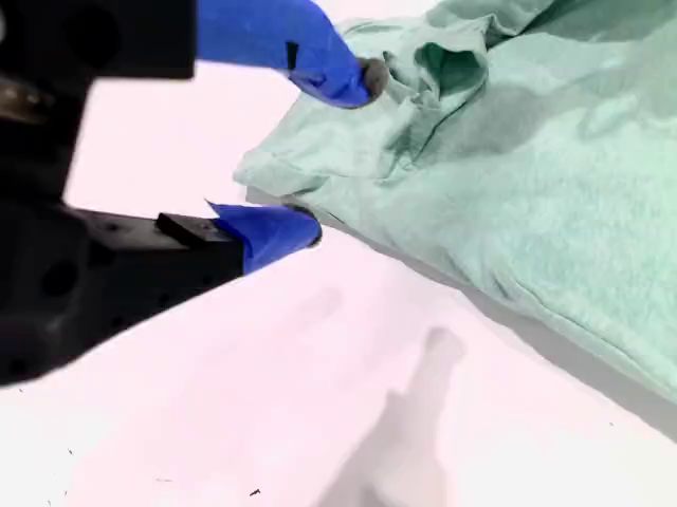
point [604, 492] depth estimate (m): 0.124
